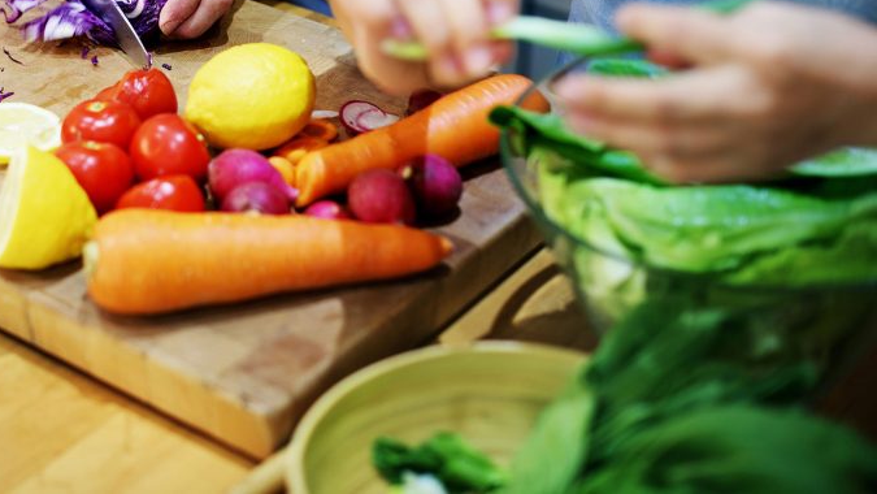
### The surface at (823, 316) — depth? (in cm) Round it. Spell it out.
ninety-one centimetres

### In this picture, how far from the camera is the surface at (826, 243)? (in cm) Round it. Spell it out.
ninety-five centimetres

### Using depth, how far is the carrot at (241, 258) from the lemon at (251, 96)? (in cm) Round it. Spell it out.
fourteen centimetres

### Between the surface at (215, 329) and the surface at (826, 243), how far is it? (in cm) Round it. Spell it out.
thirty-one centimetres

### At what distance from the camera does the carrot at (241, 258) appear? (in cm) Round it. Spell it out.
one hundred four centimetres

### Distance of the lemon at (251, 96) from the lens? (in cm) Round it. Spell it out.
one hundred fifteen centimetres

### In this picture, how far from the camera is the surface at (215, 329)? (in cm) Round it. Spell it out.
one hundred four centimetres

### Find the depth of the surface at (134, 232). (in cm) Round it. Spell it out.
one hundred four centimetres

